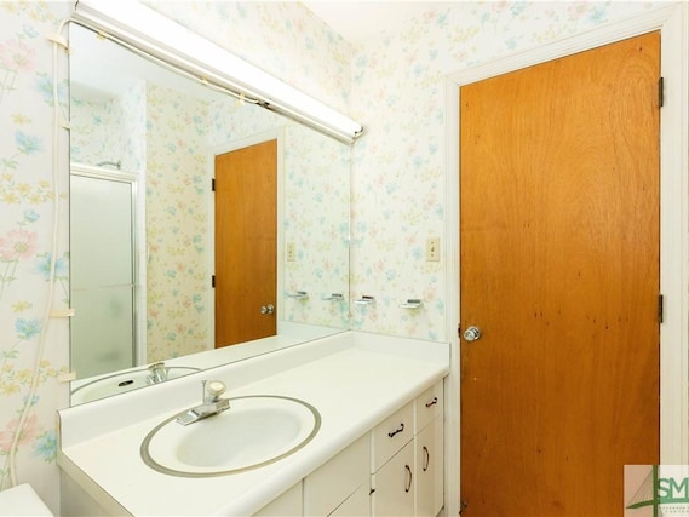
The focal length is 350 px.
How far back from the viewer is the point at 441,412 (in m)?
1.58

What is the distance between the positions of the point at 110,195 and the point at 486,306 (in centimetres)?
145

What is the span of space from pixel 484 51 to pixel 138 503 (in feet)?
6.22

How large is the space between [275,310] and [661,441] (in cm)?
153

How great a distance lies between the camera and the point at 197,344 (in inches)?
50.4

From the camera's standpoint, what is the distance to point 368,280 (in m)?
1.87

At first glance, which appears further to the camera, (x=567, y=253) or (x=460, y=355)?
(x=460, y=355)

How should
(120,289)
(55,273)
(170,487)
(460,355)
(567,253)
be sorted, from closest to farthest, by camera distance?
(170,487)
(55,273)
(120,289)
(567,253)
(460,355)

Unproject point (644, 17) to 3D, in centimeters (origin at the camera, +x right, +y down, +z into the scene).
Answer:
(104, -84, 116)

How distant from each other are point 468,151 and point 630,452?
4.31 feet

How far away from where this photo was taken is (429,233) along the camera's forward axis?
1646 millimetres

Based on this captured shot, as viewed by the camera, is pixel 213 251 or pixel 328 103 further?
pixel 328 103

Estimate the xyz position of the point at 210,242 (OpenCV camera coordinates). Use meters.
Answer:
(-0.51, -0.06, 1.34)

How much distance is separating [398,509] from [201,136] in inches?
60.9

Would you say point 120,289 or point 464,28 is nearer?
point 120,289

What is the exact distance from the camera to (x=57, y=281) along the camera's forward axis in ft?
3.12

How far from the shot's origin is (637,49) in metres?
1.18

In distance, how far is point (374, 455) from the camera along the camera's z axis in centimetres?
112

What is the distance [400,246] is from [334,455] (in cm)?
104

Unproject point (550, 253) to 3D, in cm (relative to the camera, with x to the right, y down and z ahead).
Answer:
(82, -2, 135)

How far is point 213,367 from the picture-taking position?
1284 millimetres

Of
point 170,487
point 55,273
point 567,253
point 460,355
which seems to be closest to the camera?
point 170,487

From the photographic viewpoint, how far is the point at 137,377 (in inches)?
44.0
